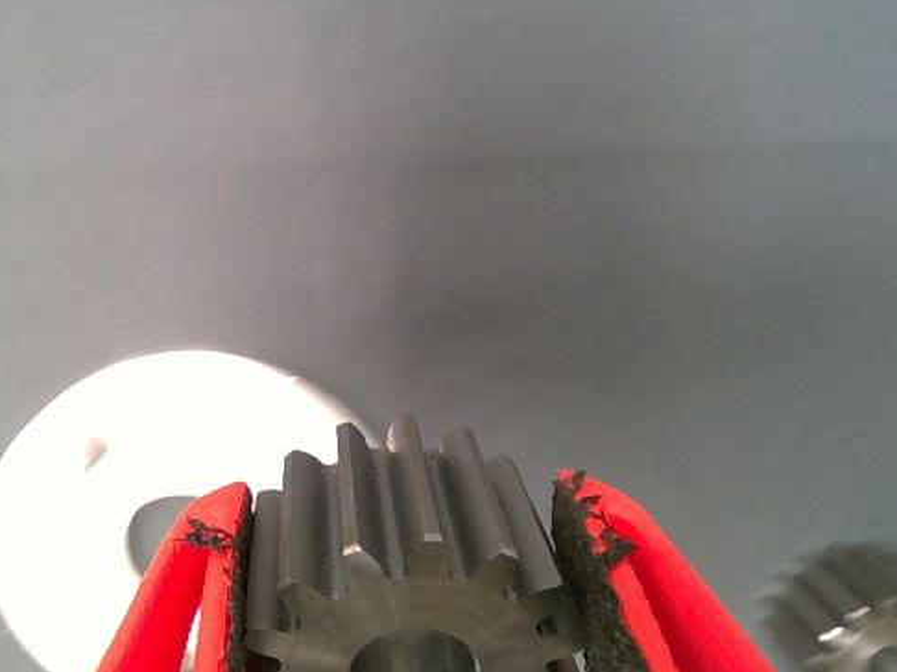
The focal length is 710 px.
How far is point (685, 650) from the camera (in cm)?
6.8
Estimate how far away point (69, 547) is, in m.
0.232
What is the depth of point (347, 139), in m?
0.204
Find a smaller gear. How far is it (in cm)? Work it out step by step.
Pixel: (401, 617)
Endpoints: (250, 589), (569, 589)
Size in pixels = 569 - 250 = 319 px
Actual size: about 3.7 cm
Depth = focal length * actual size / size in pixels = 710 * 3.7 / 319 = 8.2 cm
